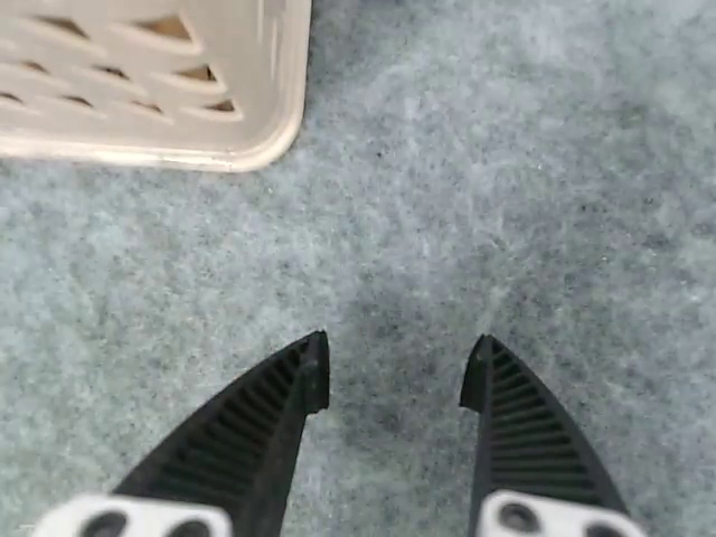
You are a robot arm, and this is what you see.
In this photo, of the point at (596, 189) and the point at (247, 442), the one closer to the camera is the point at (247, 442).
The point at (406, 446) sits 13.8 centimetres from the camera.
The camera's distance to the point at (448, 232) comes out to 14.2 centimetres.
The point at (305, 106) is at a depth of 14.8 centimetres.
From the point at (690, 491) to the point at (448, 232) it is 9.3 centimetres.
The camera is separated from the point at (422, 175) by 14.4 centimetres.
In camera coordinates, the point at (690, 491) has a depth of 13.3 centimetres.
